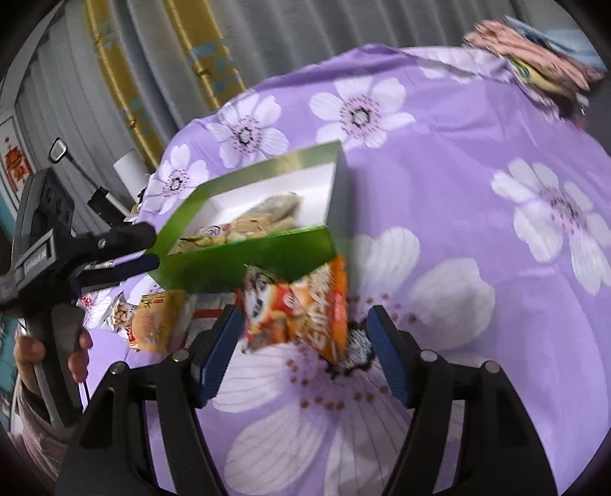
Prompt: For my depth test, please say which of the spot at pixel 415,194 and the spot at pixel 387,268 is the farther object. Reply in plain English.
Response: Depth comparison of the spot at pixel 415,194 and the spot at pixel 387,268: the farther is the spot at pixel 415,194.

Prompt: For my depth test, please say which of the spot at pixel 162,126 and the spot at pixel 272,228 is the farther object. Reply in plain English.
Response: Depth comparison of the spot at pixel 162,126 and the spot at pixel 272,228: the farther is the spot at pixel 162,126.

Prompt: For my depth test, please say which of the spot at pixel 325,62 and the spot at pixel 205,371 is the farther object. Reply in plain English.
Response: Depth comparison of the spot at pixel 325,62 and the spot at pixel 205,371: the farther is the spot at pixel 325,62.

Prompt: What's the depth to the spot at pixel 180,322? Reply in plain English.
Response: The spot at pixel 180,322 sits 10 inches from the camera.

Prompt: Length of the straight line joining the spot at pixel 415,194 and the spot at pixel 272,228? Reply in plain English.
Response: The spot at pixel 272,228 lies at a distance from the spot at pixel 415,194 of about 7 inches.

